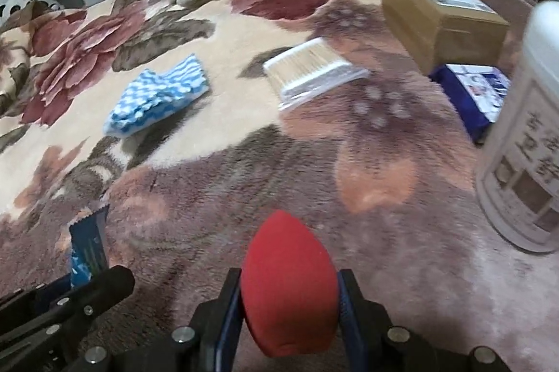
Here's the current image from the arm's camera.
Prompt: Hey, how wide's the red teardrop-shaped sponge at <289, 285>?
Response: 3.4 centimetres

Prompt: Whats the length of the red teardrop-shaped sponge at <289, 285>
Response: 5.3 centimetres

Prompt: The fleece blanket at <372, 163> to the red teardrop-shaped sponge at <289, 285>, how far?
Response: 14.3 centimetres

